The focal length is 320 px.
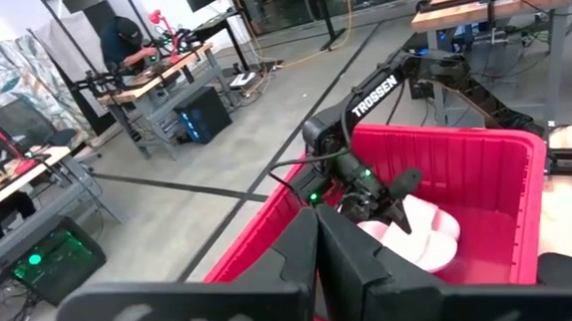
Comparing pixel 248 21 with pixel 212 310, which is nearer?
pixel 212 310

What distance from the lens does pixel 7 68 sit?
12.651 feet

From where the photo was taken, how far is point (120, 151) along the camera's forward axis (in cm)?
437.6

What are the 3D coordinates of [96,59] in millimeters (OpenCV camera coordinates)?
(-2235, -1194, 3817)

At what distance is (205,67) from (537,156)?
4.24 meters

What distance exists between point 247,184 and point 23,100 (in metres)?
3.30

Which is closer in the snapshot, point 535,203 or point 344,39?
point 535,203

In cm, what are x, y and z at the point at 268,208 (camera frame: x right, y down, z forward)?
(-3.5, 9.6, 63.8)

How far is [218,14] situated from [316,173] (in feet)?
14.02

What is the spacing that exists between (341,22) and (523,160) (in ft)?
15.95

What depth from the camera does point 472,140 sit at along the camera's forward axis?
24.28 inches

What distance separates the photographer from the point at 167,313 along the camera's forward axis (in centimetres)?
3.5

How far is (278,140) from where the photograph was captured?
3.00 m

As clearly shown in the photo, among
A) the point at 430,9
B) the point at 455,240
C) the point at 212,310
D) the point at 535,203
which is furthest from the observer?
the point at 430,9

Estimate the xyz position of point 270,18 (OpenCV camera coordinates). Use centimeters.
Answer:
(-27.4, -244.9, 559.3)

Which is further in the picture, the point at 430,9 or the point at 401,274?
the point at 430,9

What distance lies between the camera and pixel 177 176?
313.9 cm

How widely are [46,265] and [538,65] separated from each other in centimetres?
367.0

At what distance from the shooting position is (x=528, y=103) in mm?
1938

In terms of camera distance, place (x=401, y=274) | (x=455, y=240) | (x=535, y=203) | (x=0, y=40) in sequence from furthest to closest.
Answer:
(x=0, y=40)
(x=455, y=240)
(x=535, y=203)
(x=401, y=274)

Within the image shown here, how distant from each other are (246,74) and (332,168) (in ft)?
13.82

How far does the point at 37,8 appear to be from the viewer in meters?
4.01

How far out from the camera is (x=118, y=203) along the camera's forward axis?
312.5 centimetres
